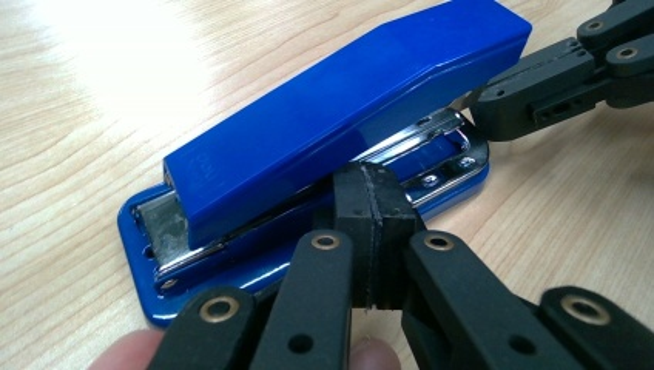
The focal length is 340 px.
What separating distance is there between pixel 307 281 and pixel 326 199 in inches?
1.68

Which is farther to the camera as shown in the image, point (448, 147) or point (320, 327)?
point (448, 147)

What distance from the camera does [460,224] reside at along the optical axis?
0.415ft

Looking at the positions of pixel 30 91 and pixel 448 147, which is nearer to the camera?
pixel 448 147

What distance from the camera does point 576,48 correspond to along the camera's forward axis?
0.387 feet

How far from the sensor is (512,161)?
14.6 cm

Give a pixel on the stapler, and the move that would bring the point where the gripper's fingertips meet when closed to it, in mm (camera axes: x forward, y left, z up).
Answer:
(332, 116), offset (-26, 9, 20)

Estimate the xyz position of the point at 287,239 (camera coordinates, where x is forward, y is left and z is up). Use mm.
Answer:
(99, 12, -16)

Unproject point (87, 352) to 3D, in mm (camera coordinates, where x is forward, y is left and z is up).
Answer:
(93, 67, -47)

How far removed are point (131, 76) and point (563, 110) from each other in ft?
0.60

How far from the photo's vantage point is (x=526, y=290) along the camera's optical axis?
0.373 ft

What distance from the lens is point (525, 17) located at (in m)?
0.22

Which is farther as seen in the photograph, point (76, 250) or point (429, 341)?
point (76, 250)

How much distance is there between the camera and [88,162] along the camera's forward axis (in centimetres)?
12.9

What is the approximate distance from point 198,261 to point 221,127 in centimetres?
3.7

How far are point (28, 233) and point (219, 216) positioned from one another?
0.08 meters

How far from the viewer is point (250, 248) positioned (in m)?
0.10

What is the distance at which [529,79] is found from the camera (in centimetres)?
11.8
